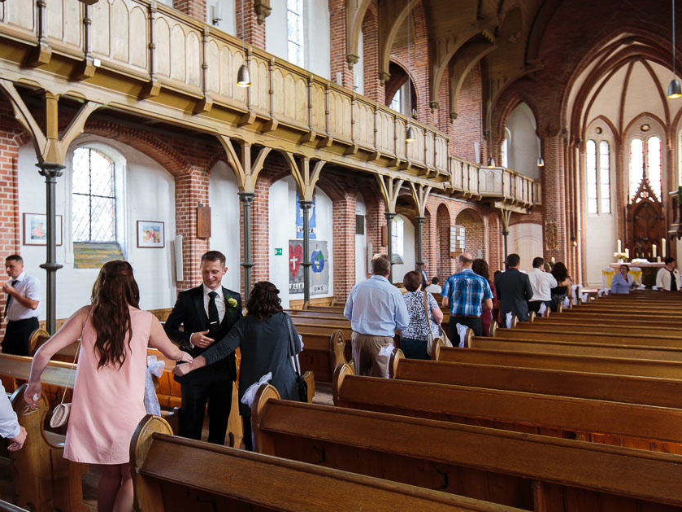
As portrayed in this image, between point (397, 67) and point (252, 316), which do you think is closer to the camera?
point (252, 316)

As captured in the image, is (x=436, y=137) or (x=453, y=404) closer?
(x=453, y=404)

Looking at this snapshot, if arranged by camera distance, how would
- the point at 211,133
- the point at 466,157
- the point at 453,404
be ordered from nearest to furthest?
the point at 453,404 → the point at 211,133 → the point at 466,157

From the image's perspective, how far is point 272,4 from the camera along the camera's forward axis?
1265 centimetres

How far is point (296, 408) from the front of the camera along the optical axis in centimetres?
297

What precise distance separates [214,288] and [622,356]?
3887 mm

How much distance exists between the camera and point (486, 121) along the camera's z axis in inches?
917

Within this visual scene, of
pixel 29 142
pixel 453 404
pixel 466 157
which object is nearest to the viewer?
pixel 453 404

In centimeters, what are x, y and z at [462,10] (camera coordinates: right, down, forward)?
(399, -802, 1784)

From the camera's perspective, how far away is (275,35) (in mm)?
12777

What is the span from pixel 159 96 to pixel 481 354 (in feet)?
20.8

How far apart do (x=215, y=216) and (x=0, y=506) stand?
33.9ft

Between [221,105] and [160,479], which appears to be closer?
[160,479]

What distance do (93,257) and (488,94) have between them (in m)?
19.4

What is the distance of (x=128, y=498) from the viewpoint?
268 centimetres

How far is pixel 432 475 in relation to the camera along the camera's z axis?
101 inches

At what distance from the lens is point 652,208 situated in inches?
1164

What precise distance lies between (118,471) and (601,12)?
27.1m

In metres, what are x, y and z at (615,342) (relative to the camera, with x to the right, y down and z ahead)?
(2.98, 0.94, 5.90)

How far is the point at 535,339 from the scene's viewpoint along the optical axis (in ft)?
20.1

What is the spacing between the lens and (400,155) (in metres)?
14.7

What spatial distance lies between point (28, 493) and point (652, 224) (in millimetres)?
32455

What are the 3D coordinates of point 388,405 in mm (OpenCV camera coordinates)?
(323, 1012, 3643)
